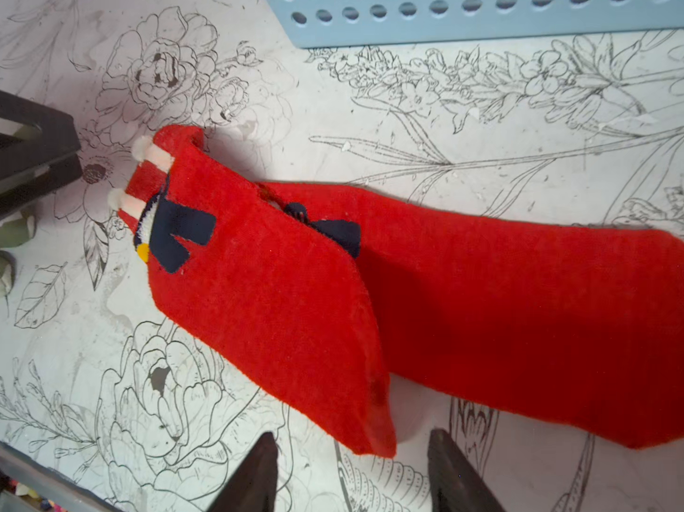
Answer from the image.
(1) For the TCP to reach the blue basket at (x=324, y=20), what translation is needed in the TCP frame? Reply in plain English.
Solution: Shift 1.7 centimetres left, 12.5 centimetres up and 15.0 centimetres forward.
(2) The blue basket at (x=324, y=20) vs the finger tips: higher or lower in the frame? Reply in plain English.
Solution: The blue basket at (x=324, y=20) is higher in the frame.
